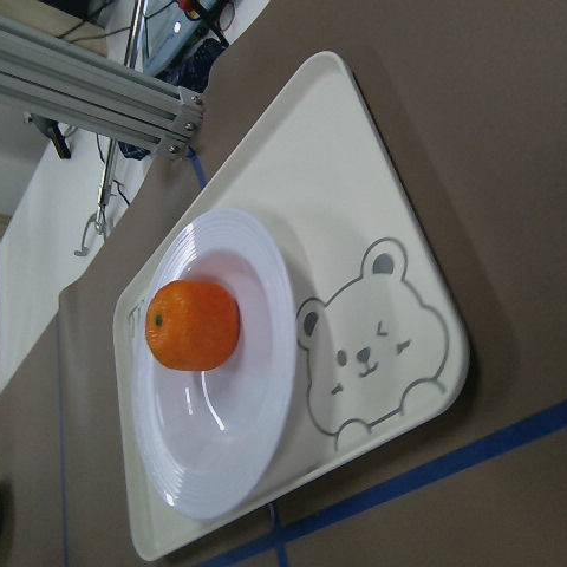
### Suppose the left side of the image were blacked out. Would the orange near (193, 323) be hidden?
yes

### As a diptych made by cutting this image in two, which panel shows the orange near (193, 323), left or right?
left

